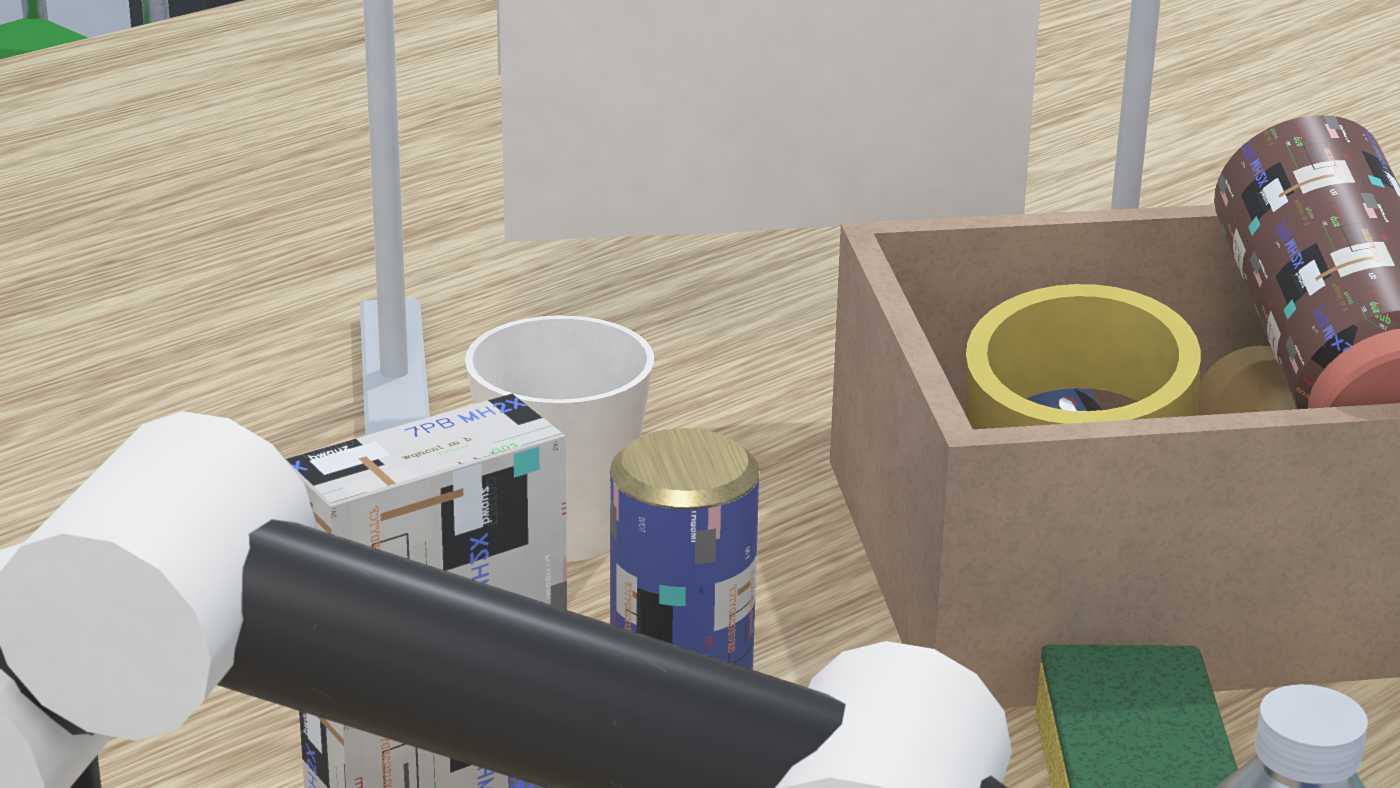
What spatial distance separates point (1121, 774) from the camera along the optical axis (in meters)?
0.937

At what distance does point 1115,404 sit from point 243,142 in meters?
0.577

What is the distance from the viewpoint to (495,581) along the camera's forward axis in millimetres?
905

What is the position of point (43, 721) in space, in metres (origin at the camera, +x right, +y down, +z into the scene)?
(-0.170, 0.085, 0.678)

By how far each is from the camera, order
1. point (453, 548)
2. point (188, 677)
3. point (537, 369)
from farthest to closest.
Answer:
point (537, 369)
point (453, 548)
point (188, 677)

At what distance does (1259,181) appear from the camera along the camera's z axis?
1078 mm

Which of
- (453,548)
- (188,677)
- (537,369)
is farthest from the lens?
(537,369)

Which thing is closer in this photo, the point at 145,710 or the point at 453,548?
the point at 145,710

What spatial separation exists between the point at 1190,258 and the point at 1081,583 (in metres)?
0.218

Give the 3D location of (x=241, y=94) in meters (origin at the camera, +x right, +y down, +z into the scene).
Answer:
(-0.277, -0.181, 1.581)

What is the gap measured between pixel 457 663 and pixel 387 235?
563mm

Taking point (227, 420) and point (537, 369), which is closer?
point (227, 420)

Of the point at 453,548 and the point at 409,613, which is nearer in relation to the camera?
the point at 409,613

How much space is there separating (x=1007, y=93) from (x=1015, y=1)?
44 millimetres

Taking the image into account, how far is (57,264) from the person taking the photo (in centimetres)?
136.9

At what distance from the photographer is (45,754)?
67.7 centimetres

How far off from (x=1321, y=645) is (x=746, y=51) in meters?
0.367

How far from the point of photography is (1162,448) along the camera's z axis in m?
0.983

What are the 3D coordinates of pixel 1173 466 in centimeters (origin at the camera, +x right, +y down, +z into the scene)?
(17.9, 2.7, 98.8)

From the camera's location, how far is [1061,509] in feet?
3.246

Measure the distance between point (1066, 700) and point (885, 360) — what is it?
169mm

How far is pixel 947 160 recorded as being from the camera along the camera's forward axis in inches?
47.78

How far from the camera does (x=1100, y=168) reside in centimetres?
150.4
